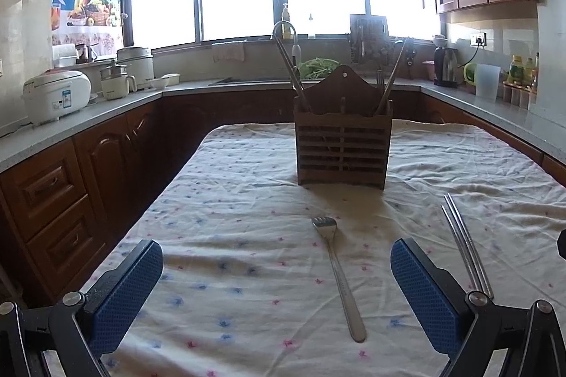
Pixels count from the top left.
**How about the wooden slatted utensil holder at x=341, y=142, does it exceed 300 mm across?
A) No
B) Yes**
A

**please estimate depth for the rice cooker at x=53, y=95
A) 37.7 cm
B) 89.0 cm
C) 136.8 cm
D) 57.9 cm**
B

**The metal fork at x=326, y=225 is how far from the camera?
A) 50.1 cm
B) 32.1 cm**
B

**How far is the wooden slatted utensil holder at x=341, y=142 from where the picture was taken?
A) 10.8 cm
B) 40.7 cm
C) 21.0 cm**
B

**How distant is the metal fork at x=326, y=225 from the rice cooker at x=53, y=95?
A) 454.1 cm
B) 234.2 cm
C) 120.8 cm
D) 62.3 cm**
C

